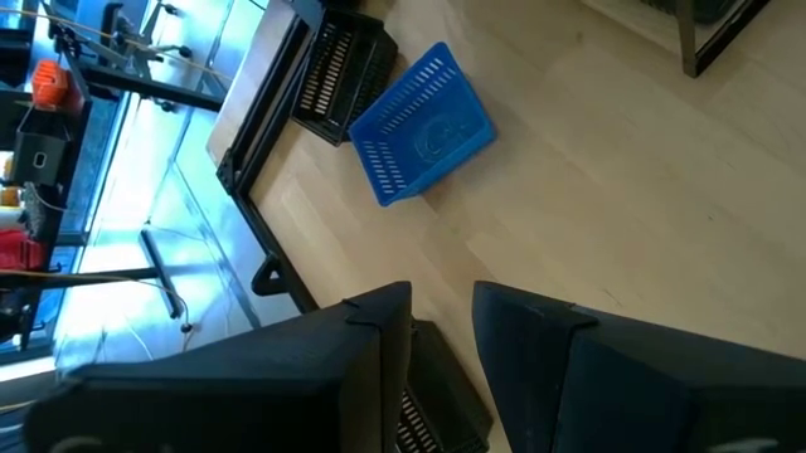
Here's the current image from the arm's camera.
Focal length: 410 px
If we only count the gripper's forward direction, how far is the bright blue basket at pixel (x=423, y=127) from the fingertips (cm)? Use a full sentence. Counting only the direction the gripper points, the bright blue basket at pixel (x=423, y=127) is ahead of the jaw tips by 42.0 centimetres.
